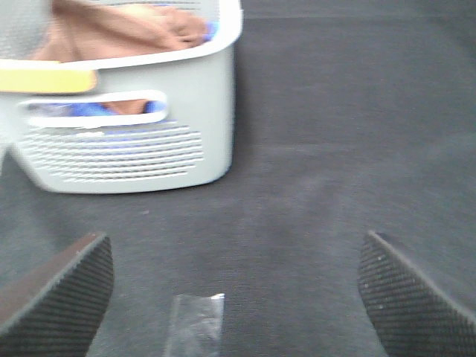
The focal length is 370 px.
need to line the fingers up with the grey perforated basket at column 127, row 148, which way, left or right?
left
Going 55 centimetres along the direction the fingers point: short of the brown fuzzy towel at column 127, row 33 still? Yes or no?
no
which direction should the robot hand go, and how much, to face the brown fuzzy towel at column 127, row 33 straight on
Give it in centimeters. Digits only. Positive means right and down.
(-12.4, -5.9)
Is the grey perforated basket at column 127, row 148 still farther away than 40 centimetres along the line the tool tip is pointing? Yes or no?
no
